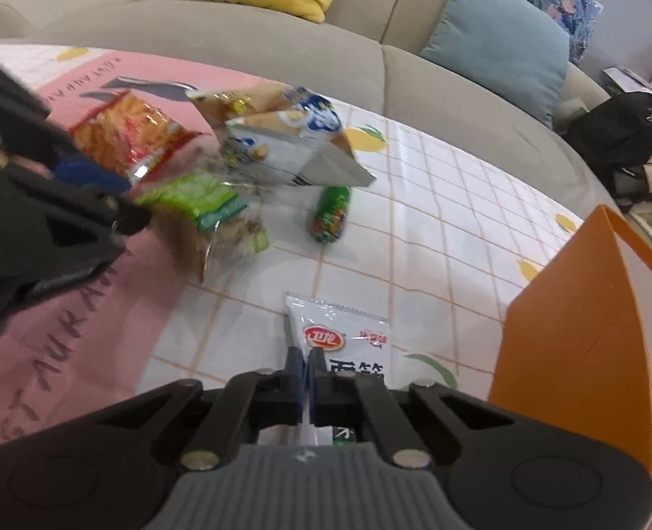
Could you check which is nearer to the camera, pixel column 357, row 6 or pixel column 557, row 154?

pixel column 557, row 154

Could you check which is nearer to the camera, pixel column 80, row 19 or pixel column 245, row 342?

pixel column 245, row 342

Could you check which is nearer to the camera, pixel column 71, row 222 or pixel column 180, row 303?

pixel column 71, row 222

Depth to pixel column 368, row 356, please. Answer in centimetres. Roughly is fine.

18

